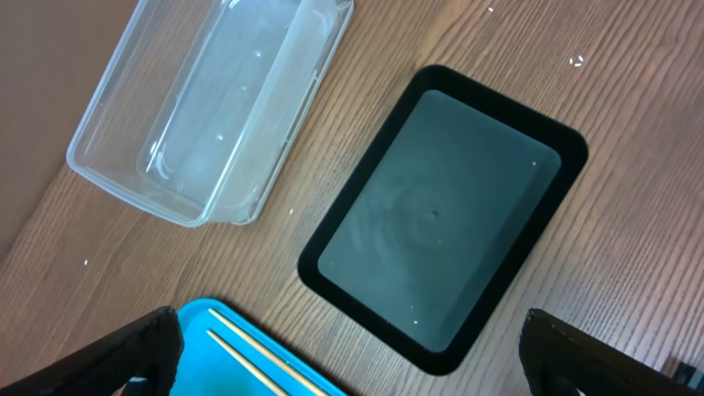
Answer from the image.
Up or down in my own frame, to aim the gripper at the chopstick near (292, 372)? The gripper should go down.
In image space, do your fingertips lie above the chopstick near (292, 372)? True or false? True.
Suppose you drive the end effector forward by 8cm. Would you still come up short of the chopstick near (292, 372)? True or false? True
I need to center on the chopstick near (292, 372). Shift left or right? From what I can see, left.
